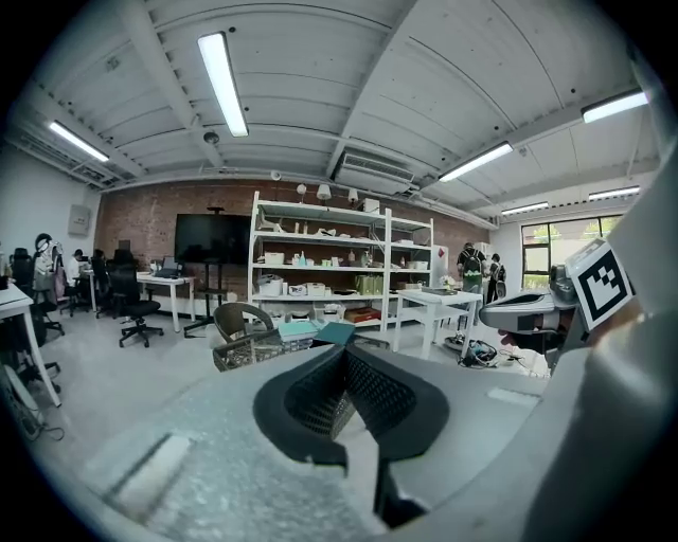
The camera sees the spot at pixel (x=431, y=132) at a depth of 1.6 m.
The spot at pixel (x=224, y=237) is at a depth of 1.9 m.
The camera sees the spot at pixel (x=352, y=119) at a depth of 1.4 m.
Looking through the camera, the spot at pixel (x=277, y=128) is about 1.5 m away.
Along the camera's viewing axis, the spot at pixel (x=318, y=159) is 2.5 m out.
